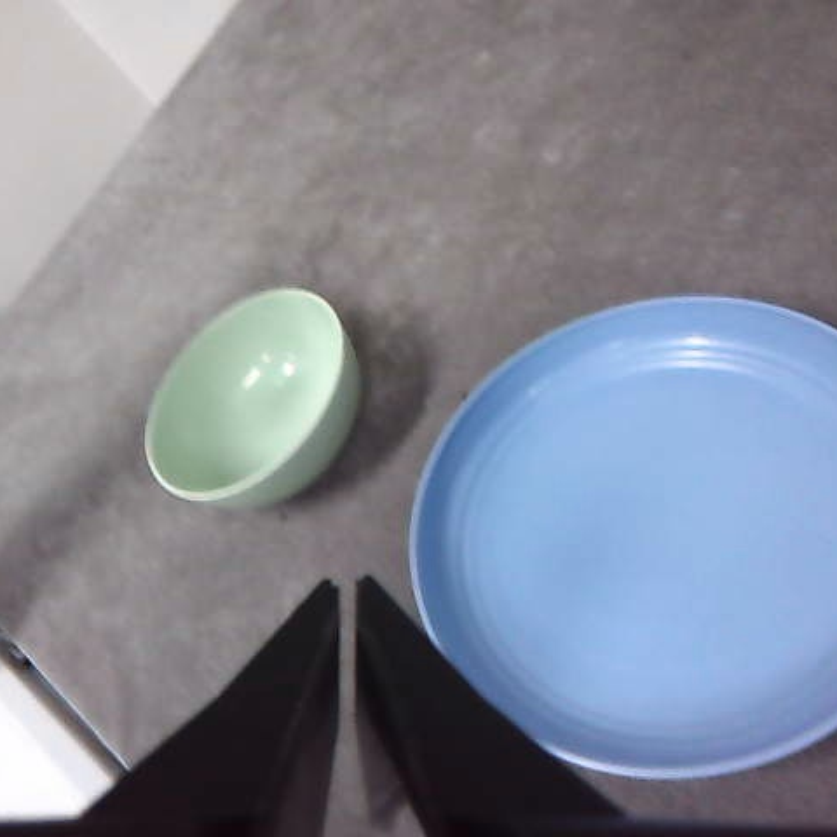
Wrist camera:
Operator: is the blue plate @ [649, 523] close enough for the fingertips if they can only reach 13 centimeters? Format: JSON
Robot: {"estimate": false}
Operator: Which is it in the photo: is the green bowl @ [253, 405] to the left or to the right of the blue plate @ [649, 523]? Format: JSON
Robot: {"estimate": "left"}
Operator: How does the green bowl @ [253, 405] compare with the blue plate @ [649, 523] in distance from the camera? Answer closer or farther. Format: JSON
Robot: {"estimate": "farther"}
